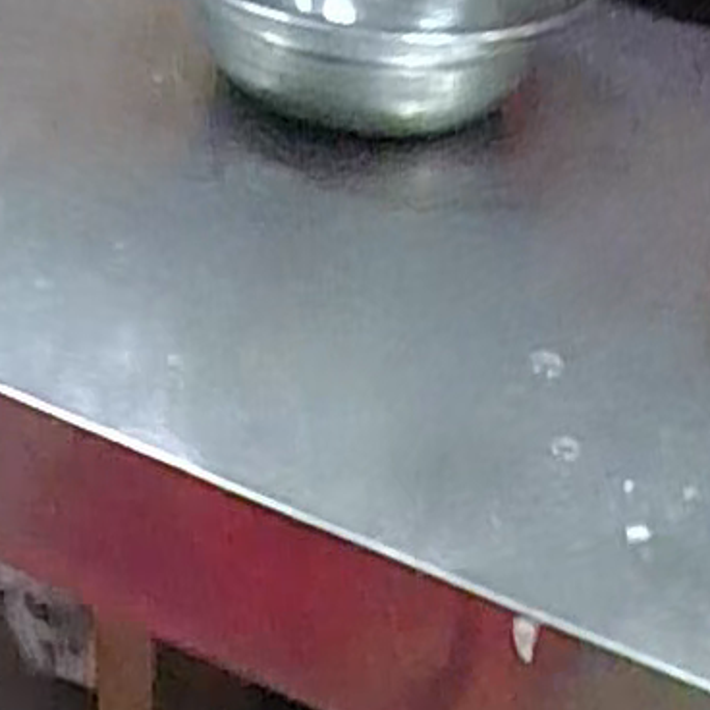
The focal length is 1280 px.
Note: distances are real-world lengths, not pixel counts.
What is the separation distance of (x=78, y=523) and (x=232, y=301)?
81mm

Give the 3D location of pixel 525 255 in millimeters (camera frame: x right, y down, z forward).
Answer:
(58, -33, 436)

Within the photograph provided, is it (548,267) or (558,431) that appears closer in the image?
(558,431)

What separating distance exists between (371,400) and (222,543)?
58mm

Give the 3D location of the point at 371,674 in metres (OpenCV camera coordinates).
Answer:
(0.004, 0.086, 0.340)

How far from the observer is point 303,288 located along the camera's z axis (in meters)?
0.398

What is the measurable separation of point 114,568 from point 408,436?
0.095 m

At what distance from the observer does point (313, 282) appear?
1.324ft

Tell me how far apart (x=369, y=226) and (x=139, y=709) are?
10.83 inches

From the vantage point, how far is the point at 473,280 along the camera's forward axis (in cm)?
41.9

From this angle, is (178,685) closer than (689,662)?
No

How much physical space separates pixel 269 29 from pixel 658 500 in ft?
0.730

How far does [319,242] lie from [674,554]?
16.4cm

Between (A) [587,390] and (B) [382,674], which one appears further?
(A) [587,390]

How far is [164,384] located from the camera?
1.155 ft

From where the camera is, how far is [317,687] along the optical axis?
35.2 centimetres

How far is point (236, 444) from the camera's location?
33.1cm

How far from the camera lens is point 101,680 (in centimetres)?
58.6

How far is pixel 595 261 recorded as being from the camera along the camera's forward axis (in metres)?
0.440

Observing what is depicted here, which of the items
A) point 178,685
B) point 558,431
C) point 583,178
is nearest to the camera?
point 558,431

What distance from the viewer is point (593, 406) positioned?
1.230ft

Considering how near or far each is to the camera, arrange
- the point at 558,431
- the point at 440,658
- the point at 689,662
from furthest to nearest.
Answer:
the point at 558,431, the point at 440,658, the point at 689,662

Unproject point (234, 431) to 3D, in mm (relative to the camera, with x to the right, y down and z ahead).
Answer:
(-32, 20, 337)
